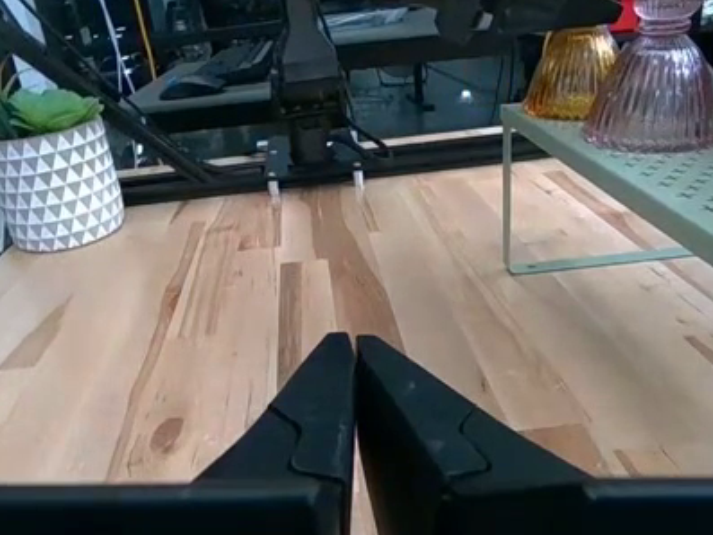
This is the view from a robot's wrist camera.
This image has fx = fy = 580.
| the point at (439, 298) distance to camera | 47.6 cm |
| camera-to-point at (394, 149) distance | 81.3 cm |
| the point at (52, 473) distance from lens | 32.4 cm |
